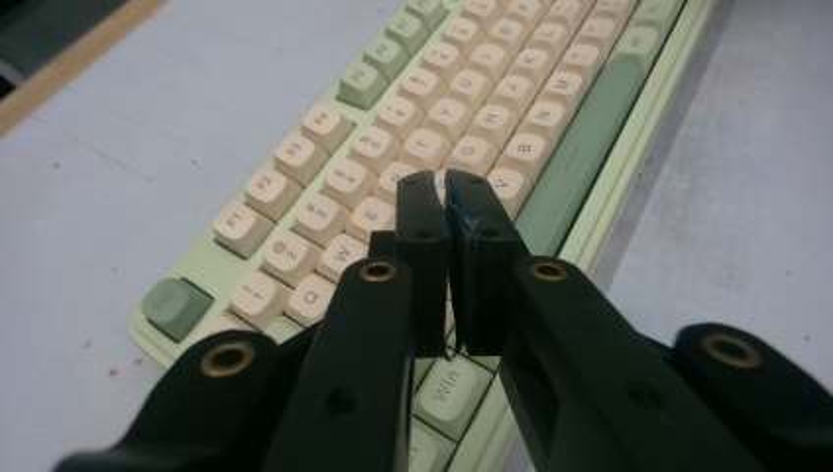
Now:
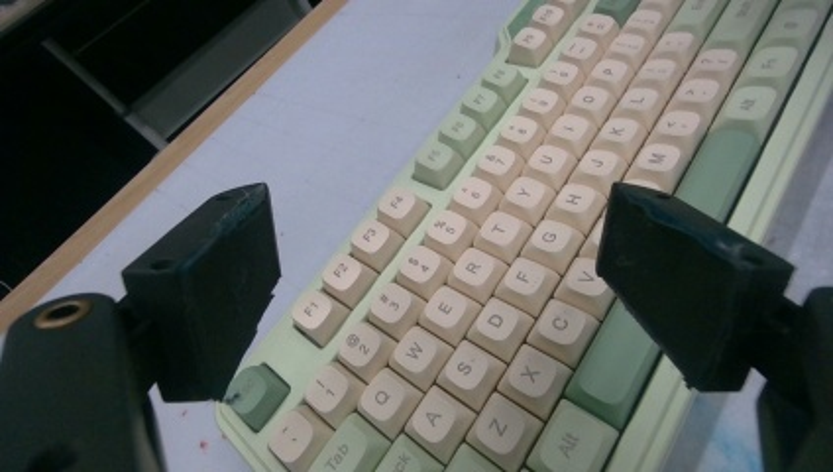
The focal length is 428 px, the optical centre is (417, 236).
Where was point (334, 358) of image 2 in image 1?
[260, 268]
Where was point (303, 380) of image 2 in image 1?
[227, 290]
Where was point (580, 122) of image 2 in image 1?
[497, 51]
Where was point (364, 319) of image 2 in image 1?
[290, 229]
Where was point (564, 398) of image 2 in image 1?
hidden
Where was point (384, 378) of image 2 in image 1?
[312, 281]
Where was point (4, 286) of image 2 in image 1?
out of view
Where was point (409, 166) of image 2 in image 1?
[333, 88]
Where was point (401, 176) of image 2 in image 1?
[325, 97]
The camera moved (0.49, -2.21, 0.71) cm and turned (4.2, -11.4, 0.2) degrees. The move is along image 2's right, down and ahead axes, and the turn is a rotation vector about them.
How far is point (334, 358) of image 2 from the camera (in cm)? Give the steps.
Same point in image 1: (260, 268)
Lens distortion: small
Corrected for the turn = (260, 268) rotated by (-4.2, 11.4, -0.2) degrees = (351, 298)
Shift in y = 298 − 358 = -60 px
Pixels from centre = 298 − 236 = 62 px
Depth = (focal length × move down − pixels from centre × move ahead) ÷ shift = (428 × (-2.21) − 62 × 0.71) ÷ (-60) = (-945.88 − 44.02) ÷ (-60) = -989.9 ÷ (-60) = 16.5 cm
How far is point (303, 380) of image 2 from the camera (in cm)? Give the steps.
Same point in image 1: (227, 290)
Lens distortion: small
Corrected for the turn = (227, 290) rotated by (-4.2, 11.4, -0.2) degrees = (321, 318)
Shift in y = 318 − 380 = -62 px
Pixels from centre = 318 − 236 = 82 px
Depth = (focal length × move down − pixels from centre × move ahead) ÷ shift = (428 × (-2.21) − 82 × 0.71) ÷ (-62) = (-945.88 − 58.22) ÷ (-62) = -1004.1 ÷ (-62) = 16.2 cm
